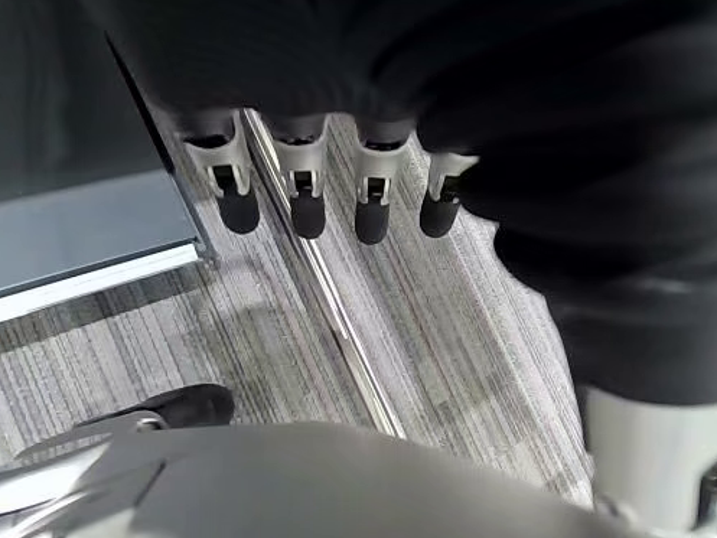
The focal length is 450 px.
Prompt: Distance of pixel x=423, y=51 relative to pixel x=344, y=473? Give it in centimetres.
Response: I'd say 6.8 cm.

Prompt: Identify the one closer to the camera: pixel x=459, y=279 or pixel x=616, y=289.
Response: Pixel x=616, y=289 is the nearer one.

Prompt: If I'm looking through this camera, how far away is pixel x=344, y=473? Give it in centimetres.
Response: Looks like 7.8 cm.

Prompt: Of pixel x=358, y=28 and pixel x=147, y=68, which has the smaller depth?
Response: Looks like pixel x=358, y=28.

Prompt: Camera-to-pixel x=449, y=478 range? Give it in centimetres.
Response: Close to 7.2 cm.

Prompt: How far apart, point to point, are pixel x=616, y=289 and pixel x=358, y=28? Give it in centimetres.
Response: My estimate is 5.1 cm.

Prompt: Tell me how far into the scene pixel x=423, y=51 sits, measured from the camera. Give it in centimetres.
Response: Depth: 6.3 cm.

